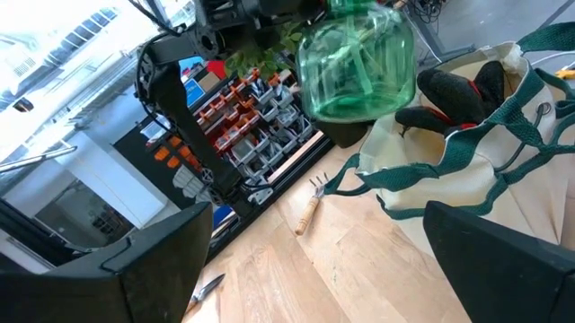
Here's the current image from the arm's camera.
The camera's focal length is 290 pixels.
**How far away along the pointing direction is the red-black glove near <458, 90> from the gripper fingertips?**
18.1 cm

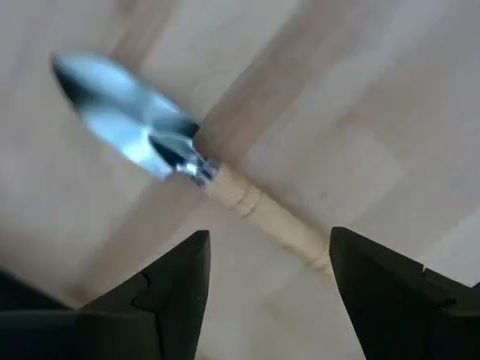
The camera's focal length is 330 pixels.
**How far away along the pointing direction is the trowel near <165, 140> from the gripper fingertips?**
5.3 cm

